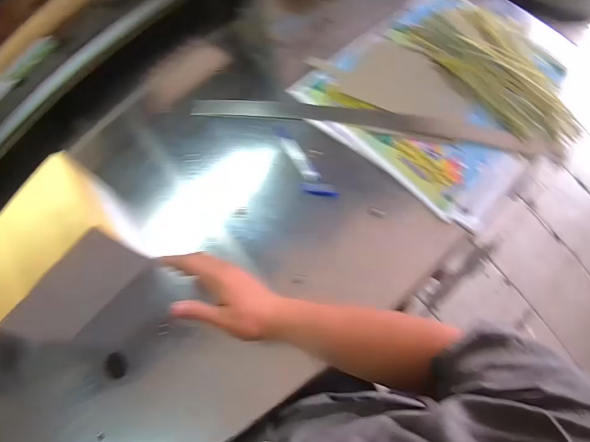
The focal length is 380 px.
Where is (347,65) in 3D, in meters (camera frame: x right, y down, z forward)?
(0.089, -0.258, 0.590)

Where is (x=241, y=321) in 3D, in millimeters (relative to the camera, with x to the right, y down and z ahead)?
(-57, 108, 396)

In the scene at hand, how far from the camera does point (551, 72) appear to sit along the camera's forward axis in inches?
20.52

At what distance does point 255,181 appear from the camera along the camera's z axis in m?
0.942

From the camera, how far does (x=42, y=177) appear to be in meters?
0.437

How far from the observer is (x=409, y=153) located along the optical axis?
532 millimetres

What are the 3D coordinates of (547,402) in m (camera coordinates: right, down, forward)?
(0.158, 0.106, 0.175)

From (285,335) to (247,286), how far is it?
0.077 m

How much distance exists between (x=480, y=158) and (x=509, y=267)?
80.0 cm

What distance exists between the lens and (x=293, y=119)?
0.587 meters

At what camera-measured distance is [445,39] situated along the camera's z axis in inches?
22.26

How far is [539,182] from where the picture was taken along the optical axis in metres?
1.197

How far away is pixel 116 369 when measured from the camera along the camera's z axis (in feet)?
1.568

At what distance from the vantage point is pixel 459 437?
192 mm
